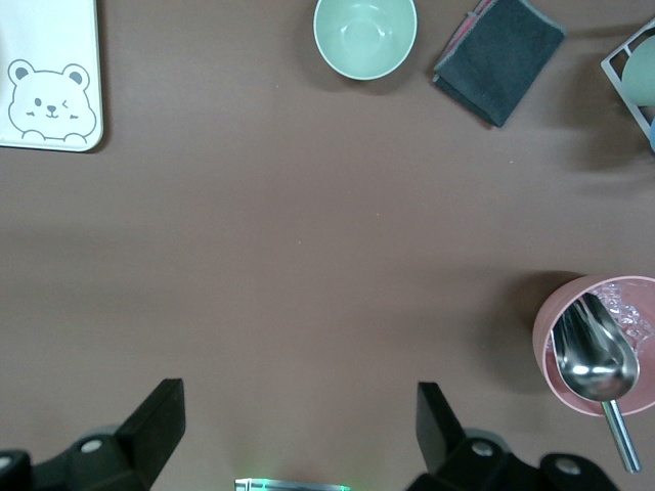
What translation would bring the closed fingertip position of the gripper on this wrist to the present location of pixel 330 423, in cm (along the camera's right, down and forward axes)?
(1.1, 22.1, 46.1)

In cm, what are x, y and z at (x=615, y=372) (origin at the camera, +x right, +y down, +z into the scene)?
(37.8, 16.7, 51.9)

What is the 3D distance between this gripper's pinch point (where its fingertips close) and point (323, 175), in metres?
0.412

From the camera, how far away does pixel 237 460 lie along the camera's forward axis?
0.640 meters

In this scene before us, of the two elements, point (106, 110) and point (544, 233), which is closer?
point (106, 110)

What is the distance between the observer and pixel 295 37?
50.7 cm

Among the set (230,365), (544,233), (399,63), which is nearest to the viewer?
(399,63)

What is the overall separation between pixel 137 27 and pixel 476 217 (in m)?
0.517

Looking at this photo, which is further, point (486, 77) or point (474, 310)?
point (474, 310)

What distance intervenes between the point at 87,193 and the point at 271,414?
1.398 feet

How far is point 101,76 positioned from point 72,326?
0.365 metres

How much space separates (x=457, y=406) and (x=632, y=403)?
0.760ft

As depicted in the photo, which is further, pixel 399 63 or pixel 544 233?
pixel 544 233

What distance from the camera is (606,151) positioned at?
1.764ft

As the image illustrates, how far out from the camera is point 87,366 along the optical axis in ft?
1.988

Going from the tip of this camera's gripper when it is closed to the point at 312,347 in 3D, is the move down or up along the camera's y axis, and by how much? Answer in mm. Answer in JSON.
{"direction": "down", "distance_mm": 92}

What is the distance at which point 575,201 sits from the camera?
55.2 cm

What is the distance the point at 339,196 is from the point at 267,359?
26.9 cm

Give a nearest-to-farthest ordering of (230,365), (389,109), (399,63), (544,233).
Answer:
(399,63) → (389,109) → (544,233) → (230,365)

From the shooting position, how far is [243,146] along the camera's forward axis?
0.537 m

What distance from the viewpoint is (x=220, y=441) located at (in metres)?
0.633

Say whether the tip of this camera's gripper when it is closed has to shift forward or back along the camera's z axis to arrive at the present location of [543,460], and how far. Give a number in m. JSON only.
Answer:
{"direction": "back", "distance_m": 0.064}

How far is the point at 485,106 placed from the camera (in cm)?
50.8

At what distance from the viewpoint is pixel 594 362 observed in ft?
1.738

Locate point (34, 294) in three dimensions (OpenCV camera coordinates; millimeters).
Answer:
(-439, 70, 582)

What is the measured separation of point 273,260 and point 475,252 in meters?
0.290

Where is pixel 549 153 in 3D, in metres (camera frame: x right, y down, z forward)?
(0.300, -0.128, 0.538)
